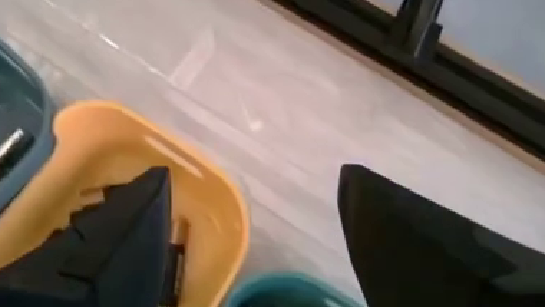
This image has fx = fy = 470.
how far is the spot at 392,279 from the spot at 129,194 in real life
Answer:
It's about 5.0cm.
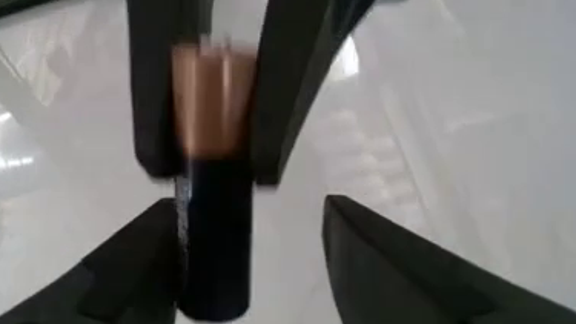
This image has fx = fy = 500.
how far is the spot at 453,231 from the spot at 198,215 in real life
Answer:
It's about 26.1cm.
